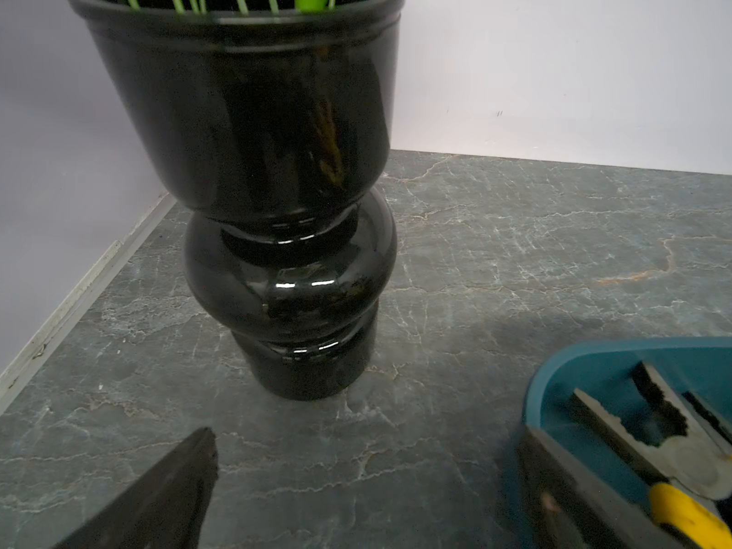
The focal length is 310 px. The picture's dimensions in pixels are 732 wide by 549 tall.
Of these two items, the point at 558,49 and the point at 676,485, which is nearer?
the point at 676,485

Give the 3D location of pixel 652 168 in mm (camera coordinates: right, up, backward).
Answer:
(372, 130, -406)

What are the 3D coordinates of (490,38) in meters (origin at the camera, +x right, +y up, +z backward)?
(0.136, 0.243, -0.337)

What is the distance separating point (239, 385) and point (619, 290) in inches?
11.92

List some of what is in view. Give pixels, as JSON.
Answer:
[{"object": "green plant", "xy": [313, 5]}]

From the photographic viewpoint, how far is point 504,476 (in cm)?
17.1

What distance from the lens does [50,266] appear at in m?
0.246

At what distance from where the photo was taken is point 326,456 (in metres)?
0.175

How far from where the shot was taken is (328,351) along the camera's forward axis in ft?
0.549

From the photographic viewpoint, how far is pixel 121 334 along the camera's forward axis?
0.221 metres

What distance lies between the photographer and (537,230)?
30.7 cm

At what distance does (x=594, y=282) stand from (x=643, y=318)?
0.040 m

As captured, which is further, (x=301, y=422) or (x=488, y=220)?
(x=488, y=220)

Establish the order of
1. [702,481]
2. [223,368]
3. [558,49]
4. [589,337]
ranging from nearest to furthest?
[702,481] < [223,368] < [589,337] < [558,49]

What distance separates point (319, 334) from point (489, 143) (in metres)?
0.377

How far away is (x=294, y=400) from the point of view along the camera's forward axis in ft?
0.633

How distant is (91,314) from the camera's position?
0.231m

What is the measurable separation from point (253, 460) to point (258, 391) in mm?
37
